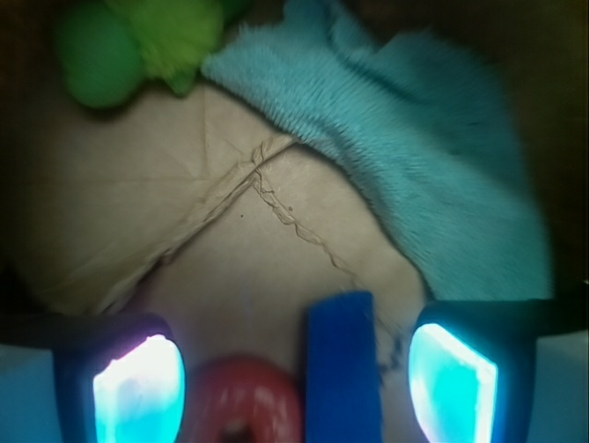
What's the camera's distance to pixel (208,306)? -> The camera is 4.9 in from pixel (208,306).
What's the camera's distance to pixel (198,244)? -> The camera is 4.9 in from pixel (198,244).
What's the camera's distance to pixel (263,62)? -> The camera is 4.2 in from pixel (263,62).
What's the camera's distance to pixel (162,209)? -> The camera is 4.8 in from pixel (162,209).
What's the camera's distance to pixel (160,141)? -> The camera is 4.8 in from pixel (160,141).
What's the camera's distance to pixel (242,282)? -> The camera is 5.0 in from pixel (242,282).
